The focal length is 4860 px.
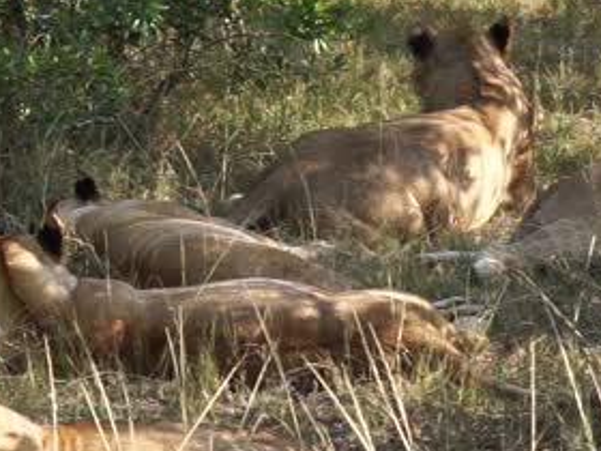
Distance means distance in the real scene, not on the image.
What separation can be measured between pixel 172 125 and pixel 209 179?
1.50 feet

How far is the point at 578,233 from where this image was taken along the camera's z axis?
59.1ft

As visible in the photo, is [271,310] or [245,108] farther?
[245,108]

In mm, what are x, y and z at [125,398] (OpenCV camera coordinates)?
(-539, 532, 14954)

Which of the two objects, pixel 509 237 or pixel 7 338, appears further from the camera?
pixel 509 237

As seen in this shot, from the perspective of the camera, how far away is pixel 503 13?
25.9 meters

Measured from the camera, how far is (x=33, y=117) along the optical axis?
62.7 ft

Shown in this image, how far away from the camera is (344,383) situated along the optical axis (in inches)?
579

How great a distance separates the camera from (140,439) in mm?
12557

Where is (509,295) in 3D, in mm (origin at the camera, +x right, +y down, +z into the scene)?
(734, 245, 17047)

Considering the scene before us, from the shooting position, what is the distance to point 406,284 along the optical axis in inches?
700

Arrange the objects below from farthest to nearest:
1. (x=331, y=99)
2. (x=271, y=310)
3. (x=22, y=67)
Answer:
(x=331, y=99), (x=22, y=67), (x=271, y=310)

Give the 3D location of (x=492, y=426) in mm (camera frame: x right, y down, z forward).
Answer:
(567, 592, 14340)

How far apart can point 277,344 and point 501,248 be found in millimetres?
3427

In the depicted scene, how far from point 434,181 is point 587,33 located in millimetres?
5486

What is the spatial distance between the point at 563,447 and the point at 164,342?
2.00 meters

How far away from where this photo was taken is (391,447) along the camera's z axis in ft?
46.3

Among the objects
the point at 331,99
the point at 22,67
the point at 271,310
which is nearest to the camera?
the point at 271,310

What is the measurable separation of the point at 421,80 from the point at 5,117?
352 centimetres

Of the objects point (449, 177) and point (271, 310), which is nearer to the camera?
point (271, 310)

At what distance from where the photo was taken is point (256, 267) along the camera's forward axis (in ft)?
55.5

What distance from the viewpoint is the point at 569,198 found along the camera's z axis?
18693 millimetres

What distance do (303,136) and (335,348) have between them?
4.85 metres
